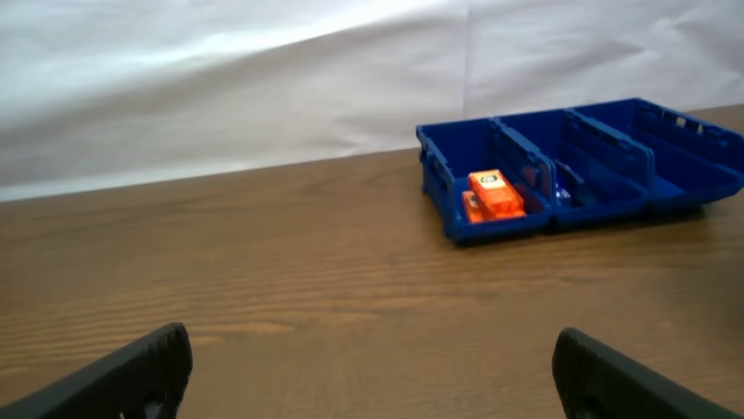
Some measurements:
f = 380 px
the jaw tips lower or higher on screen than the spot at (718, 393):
Higher
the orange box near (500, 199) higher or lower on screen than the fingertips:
Higher
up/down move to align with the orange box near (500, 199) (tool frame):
3.4 inches down
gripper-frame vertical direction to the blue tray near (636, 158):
Down
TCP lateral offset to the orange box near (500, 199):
4.7 inches right
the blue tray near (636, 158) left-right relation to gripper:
Right
